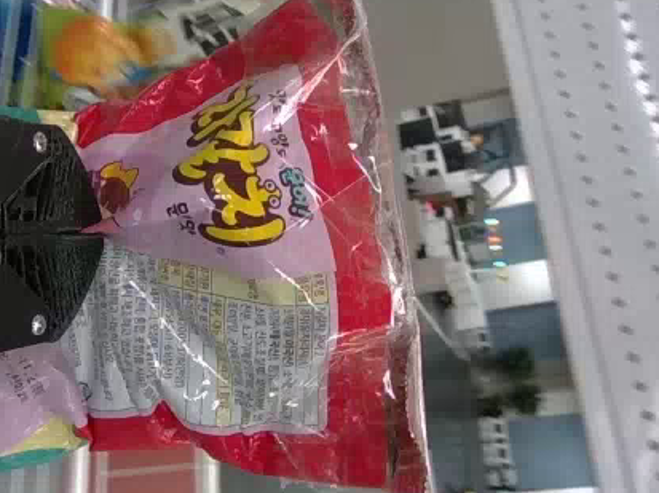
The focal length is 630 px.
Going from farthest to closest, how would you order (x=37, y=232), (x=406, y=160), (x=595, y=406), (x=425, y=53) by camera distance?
(x=406, y=160) > (x=425, y=53) > (x=595, y=406) > (x=37, y=232)

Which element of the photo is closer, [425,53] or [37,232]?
[37,232]

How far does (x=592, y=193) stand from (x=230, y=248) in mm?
278

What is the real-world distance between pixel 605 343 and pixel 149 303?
0.27 metres

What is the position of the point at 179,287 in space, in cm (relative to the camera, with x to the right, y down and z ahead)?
(-4.3, 1.2, 17.8)

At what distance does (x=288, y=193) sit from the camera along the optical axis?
0.18m

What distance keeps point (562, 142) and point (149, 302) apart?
0.30 metres

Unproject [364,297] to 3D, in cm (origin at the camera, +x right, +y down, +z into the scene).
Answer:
(1.0, 1.5, 18.5)

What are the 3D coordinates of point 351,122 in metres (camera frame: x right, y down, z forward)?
(0.006, -0.036, 0.183)

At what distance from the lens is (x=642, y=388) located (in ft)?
1.12

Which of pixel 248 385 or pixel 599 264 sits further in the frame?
pixel 599 264

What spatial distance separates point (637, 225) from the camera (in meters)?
0.37

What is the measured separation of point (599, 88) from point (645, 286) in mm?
130

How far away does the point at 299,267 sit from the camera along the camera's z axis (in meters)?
0.18

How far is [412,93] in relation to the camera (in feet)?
7.72

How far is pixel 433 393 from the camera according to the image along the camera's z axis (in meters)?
7.00

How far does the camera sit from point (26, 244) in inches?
5.58

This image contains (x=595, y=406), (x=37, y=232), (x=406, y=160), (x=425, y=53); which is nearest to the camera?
(x=37, y=232)

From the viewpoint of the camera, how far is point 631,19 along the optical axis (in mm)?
406

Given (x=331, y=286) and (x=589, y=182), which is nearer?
(x=331, y=286)

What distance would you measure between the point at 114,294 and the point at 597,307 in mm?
282

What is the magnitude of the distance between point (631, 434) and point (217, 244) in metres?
0.27

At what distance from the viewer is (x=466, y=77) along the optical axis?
2295 millimetres
